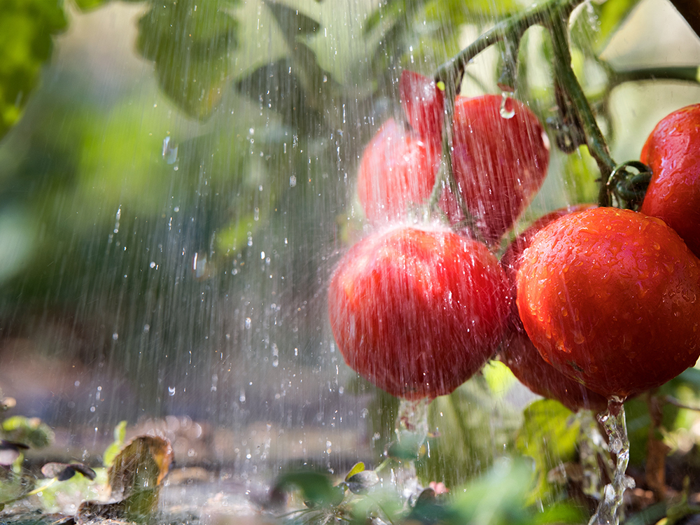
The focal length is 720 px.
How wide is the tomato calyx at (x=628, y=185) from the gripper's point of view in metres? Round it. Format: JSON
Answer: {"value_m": 0.02}
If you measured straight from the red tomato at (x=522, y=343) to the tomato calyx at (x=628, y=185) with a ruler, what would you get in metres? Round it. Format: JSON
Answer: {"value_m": 0.08}
